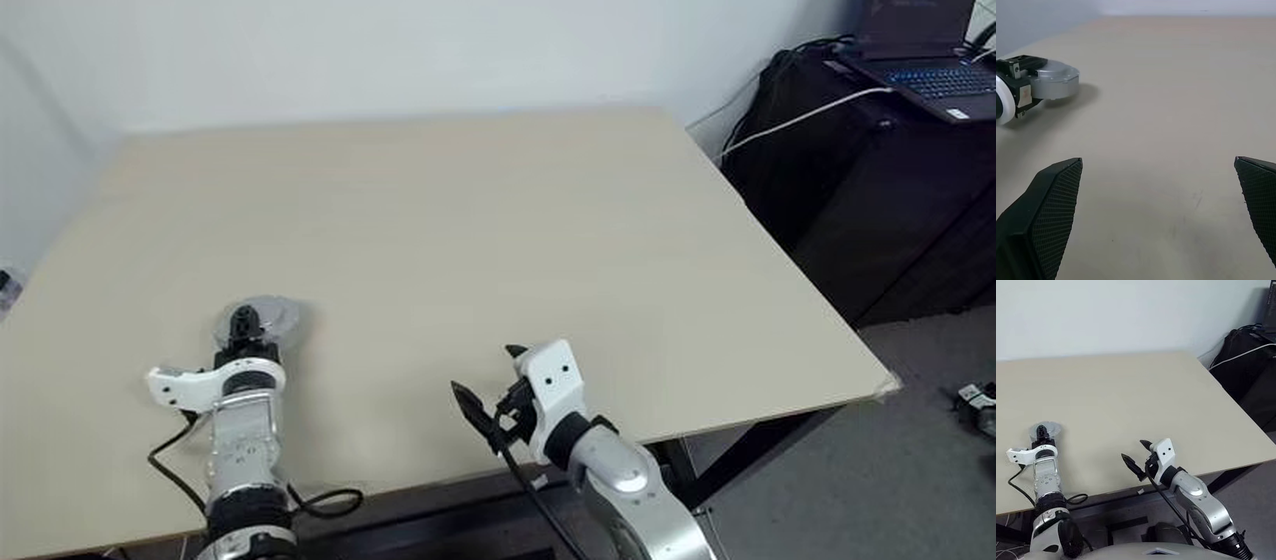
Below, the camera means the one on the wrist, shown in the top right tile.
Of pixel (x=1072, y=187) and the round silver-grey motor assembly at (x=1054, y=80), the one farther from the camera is the round silver-grey motor assembly at (x=1054, y=80).
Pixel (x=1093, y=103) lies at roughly 0.34 metres from the camera.
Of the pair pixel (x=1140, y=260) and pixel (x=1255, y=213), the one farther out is pixel (x=1140, y=260).
